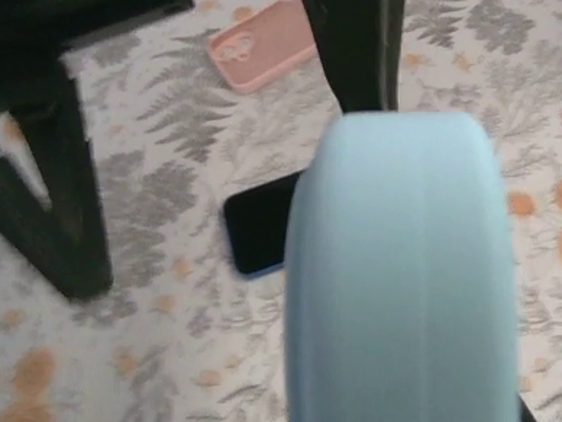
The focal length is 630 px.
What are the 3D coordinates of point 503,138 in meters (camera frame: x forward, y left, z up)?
(0.464, -0.172, 0.056)

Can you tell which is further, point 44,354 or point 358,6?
point 44,354

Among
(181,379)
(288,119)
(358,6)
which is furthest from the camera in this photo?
(288,119)

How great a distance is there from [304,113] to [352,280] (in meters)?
0.47

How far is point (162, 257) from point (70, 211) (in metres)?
0.30

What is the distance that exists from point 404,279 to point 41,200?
15.1 centimetres

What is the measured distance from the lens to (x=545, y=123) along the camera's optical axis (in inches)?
18.06

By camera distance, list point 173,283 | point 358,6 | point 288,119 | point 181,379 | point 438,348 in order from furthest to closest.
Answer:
1. point 288,119
2. point 173,283
3. point 181,379
4. point 358,6
5. point 438,348

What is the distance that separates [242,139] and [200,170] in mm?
42

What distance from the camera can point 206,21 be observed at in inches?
24.12

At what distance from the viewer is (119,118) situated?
0.58m

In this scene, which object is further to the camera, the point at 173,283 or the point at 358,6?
the point at 173,283

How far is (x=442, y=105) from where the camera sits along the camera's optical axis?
49.3cm

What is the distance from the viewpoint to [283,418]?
41.4 cm

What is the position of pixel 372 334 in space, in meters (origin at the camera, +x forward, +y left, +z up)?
(0.061, -0.009, -0.012)

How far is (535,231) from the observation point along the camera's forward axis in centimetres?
42.2

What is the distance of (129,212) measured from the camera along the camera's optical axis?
1.727 ft

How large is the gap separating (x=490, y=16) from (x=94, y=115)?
363 mm

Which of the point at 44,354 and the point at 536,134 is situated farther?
the point at 44,354

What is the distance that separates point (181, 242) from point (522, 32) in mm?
331

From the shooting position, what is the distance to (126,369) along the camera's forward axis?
18.20 inches

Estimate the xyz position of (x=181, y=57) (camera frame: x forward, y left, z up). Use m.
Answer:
(0.597, 0.090, 0.143)

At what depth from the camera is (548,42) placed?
1.622 ft
